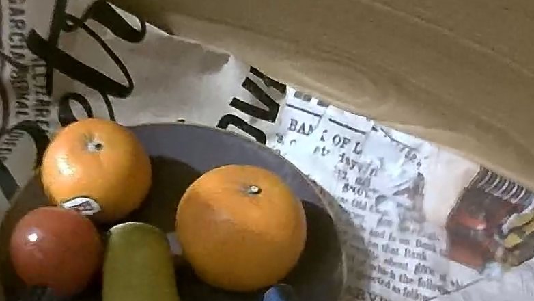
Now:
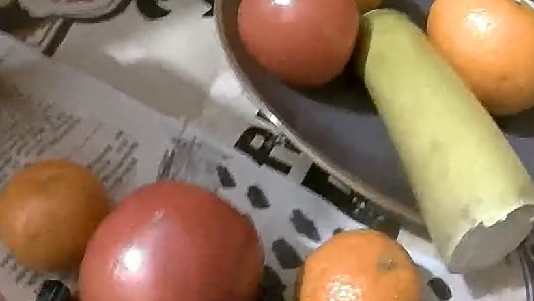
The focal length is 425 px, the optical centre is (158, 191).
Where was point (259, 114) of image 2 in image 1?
out of view
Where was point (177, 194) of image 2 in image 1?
out of view
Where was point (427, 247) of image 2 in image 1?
out of view
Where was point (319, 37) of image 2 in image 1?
[44, 271]
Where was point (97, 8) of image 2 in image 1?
out of view
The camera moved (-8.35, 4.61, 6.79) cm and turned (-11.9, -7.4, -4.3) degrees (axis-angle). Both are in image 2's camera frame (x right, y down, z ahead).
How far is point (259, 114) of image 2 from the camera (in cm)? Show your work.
Match in image 1: out of view, so can't triangulate
Estimated depth: about 16.3 cm
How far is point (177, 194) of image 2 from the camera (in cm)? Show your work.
Match in image 1: out of view, so can't triangulate
Estimated depth: about 10.1 cm
